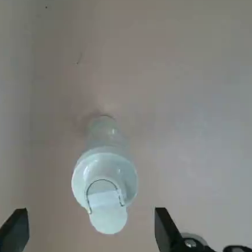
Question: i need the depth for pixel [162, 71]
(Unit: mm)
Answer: 403 mm.

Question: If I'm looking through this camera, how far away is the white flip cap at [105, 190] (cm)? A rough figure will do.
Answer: I'd estimate 17 cm.

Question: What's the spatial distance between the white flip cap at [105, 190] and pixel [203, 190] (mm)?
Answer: It comes to 343 mm.

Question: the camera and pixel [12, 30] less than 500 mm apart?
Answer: yes

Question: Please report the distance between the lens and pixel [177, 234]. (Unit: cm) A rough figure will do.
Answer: The camera is 11 cm from pixel [177, 234].

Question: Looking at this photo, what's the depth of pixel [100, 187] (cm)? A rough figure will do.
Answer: Its depth is about 17 cm.

